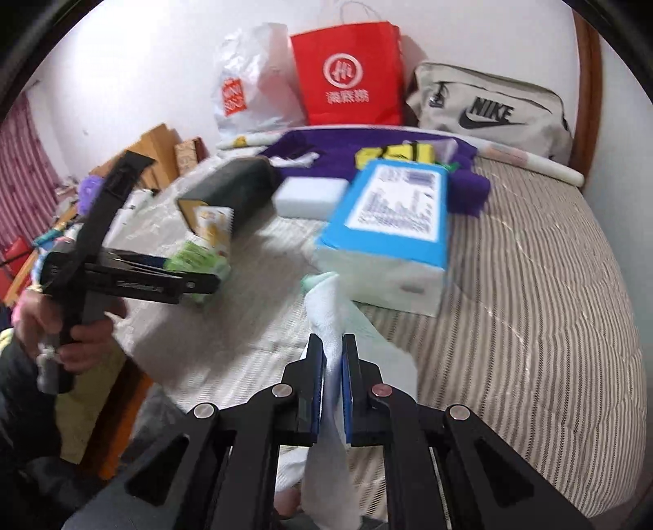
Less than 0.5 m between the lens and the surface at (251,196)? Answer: Yes
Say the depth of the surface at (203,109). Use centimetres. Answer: Approx. 69.4 cm
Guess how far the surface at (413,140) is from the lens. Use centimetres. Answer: Approx. 38.8 cm
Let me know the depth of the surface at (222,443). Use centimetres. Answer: Approx. 6.1 cm
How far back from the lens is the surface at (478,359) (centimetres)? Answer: Approx. 15.5 cm
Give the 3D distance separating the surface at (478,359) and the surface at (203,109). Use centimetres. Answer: Approx. 105.3 cm
